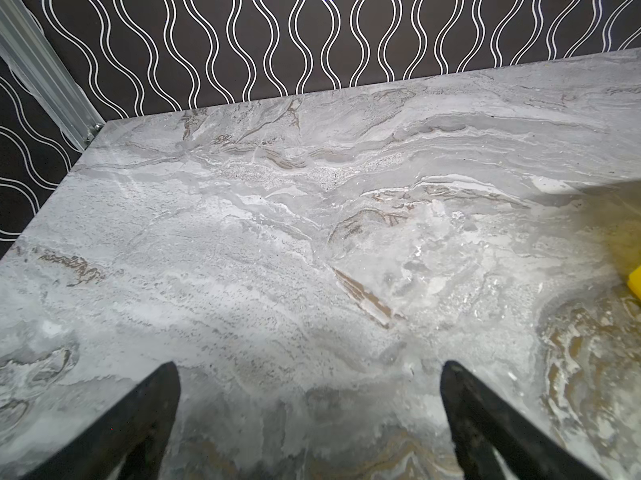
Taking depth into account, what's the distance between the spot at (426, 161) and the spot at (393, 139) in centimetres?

4.4

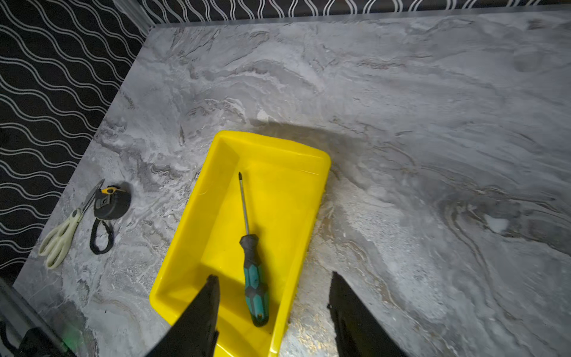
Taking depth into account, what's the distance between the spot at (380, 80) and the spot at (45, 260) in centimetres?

76.6

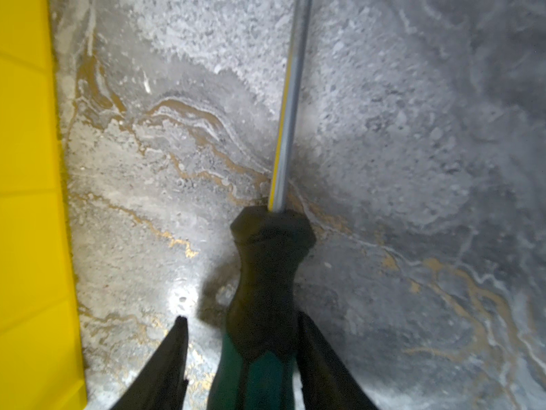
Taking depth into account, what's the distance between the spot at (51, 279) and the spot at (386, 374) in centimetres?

14.8

